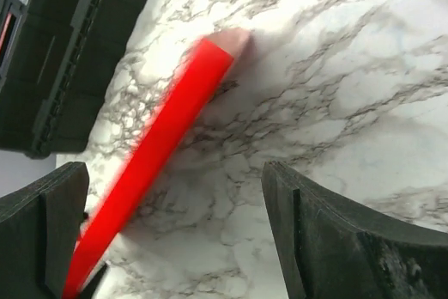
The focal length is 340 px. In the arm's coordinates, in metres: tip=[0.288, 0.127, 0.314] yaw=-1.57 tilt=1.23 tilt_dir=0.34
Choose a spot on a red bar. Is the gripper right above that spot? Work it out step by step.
Red bar: pixel (208, 64)
Spot straight below the gripper: (370, 186)
Error right in the picture ≈ -0.006 m
Error up in the picture ≈ 0.062 m
Picture right, in the arm's axes = (cos(yaw), sin(yaw)) = (cos(-1.57), sin(-1.57)) = (0.001, -1.000)
Picture up, in the arm's axes = (-sin(yaw), cos(yaw)) = (1.000, 0.001)
Move = error right · picture right + error up · picture up = -0.006 · (0.001, -1.000) + 0.062 · (1.000, 0.001) = (0.062, 0.006) m
Target = tip + move = (0.288, 0.127) + (0.062, 0.006) = (0.350, 0.133) m
Distance to move = √(0.062² + 0.006²) = 0.062 m
Lined up (within 0.02 m)? 0.062 ≥ 0.02, so no
